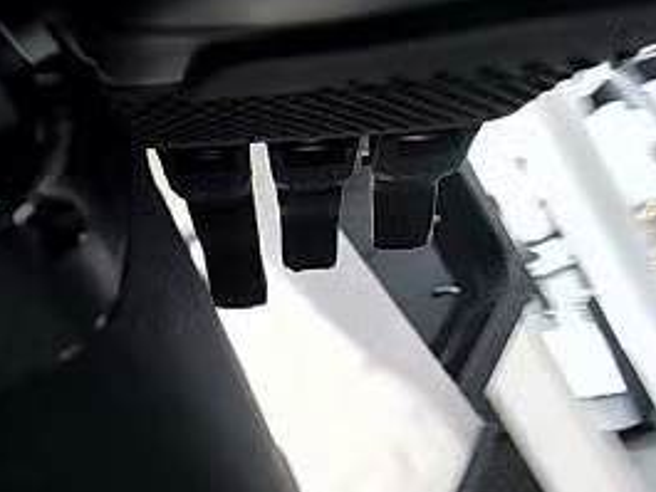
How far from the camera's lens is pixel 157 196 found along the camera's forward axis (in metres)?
0.069

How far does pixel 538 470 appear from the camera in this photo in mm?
459

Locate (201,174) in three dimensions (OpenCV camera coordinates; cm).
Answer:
(-2.0, -1.1, 12.0)

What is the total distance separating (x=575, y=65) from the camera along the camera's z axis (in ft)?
0.232

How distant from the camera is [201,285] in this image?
7.2 centimetres

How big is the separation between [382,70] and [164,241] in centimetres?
2.3

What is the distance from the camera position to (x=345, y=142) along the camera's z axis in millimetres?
112

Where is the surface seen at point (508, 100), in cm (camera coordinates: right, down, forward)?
(1.7, -1.4, 7.9)

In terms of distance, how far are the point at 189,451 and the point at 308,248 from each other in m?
0.104

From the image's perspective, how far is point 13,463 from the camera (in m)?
0.059

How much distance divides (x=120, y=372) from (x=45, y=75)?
0.025 meters

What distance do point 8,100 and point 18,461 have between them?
0.097 ft

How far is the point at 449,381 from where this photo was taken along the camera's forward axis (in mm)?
419

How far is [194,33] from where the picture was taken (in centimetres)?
5.5

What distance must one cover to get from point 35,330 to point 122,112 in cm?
2.1

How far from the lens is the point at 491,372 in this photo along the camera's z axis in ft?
1.492

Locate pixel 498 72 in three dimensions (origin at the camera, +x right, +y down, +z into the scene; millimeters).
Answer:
(14, -14, 69)
